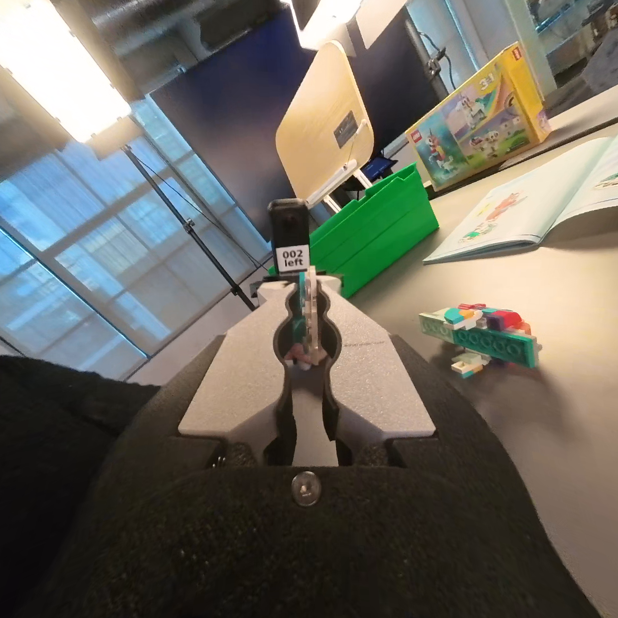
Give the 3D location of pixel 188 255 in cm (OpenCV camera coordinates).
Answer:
(-131.3, -57.8, 281.6)

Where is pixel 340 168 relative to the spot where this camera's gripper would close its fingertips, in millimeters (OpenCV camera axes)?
(72, -307, 436)

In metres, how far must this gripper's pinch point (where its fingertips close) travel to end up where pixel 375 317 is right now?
0.177

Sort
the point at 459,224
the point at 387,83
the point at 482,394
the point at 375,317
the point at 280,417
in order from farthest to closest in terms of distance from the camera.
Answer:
1. the point at 387,83
2. the point at 459,224
3. the point at 375,317
4. the point at 482,394
5. the point at 280,417

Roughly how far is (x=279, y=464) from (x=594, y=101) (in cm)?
66.6

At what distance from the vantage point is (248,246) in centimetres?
300.3

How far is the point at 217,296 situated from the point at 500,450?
10.059 ft

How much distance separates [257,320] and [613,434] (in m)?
0.150

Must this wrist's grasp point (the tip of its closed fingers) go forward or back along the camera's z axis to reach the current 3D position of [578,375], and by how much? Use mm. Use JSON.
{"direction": "back", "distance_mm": 25}

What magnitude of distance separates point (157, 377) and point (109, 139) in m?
2.446

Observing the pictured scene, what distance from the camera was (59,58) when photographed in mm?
729

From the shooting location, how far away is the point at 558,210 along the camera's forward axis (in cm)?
23.4

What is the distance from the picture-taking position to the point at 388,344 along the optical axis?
0.092m

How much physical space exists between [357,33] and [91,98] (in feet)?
2.691

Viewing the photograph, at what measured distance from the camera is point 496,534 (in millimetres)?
44

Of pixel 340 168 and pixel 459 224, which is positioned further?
pixel 340 168

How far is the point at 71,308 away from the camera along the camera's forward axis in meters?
2.541

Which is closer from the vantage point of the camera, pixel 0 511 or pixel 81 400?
pixel 0 511

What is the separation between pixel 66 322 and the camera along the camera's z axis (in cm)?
253.9

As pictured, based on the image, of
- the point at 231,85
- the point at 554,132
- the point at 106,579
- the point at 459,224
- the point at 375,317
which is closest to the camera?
the point at 106,579

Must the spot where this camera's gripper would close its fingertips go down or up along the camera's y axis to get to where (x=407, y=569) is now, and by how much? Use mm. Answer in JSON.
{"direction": "down", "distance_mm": 54}

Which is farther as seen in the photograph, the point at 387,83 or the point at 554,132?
the point at 387,83

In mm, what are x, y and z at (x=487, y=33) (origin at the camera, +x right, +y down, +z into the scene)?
(2444, -3782, 3557)

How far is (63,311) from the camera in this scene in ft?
8.279

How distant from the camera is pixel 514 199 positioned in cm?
29.7

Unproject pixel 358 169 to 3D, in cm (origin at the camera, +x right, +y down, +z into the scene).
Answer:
(11.2, -31.7, 58.9)

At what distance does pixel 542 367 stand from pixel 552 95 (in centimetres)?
553.5
